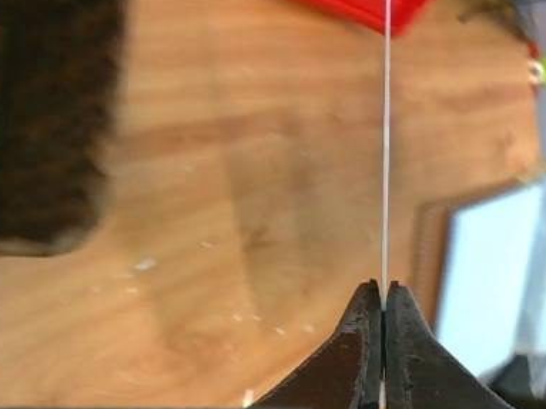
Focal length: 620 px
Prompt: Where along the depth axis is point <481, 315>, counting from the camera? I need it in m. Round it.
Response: 0.26

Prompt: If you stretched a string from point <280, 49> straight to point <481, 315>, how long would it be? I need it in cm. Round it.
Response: 21

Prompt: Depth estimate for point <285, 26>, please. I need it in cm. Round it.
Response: 39

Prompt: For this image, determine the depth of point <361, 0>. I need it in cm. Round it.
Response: 39

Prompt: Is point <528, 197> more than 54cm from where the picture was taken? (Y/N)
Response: N.

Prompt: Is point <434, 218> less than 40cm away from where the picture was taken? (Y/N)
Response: Y.

